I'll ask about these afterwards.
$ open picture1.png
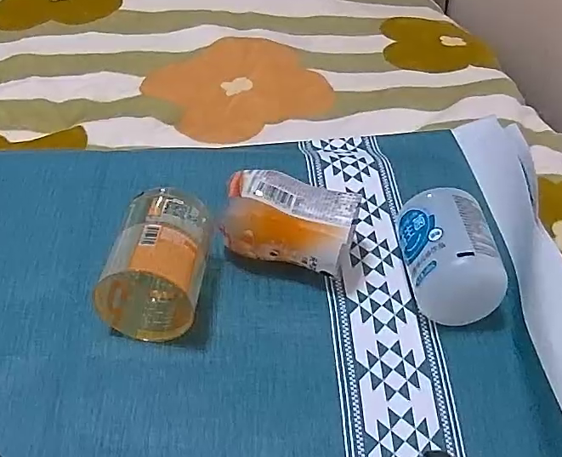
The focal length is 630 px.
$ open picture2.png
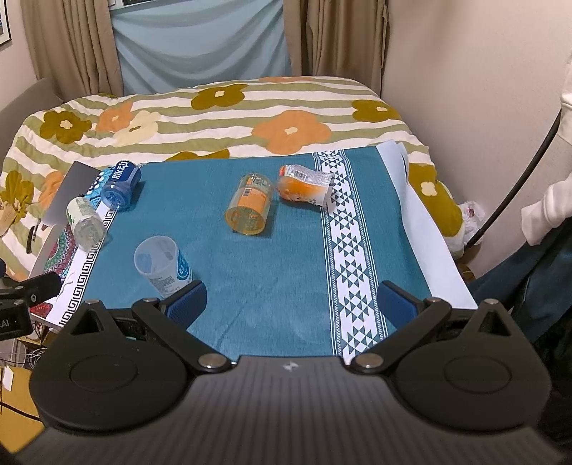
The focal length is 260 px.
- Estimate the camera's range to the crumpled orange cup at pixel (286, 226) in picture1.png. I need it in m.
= 0.399
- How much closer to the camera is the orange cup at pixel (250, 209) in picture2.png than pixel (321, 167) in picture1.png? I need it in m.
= 0.151
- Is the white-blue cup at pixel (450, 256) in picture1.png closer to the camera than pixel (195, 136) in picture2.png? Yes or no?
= yes
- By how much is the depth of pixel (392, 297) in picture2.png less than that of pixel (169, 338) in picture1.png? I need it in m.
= 0.266
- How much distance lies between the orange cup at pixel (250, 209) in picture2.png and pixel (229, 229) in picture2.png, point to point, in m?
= 0.071
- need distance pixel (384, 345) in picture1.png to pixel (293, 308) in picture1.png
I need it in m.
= 0.063
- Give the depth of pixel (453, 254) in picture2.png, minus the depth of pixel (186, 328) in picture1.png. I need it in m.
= 0.224
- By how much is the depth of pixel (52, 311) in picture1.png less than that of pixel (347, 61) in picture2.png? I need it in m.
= 0.993
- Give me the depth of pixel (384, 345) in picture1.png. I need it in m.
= 0.392
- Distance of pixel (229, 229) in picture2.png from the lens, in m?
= 0.418
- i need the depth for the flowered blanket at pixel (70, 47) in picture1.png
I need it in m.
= 1.017
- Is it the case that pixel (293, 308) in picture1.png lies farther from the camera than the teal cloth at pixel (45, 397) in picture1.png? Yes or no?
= yes
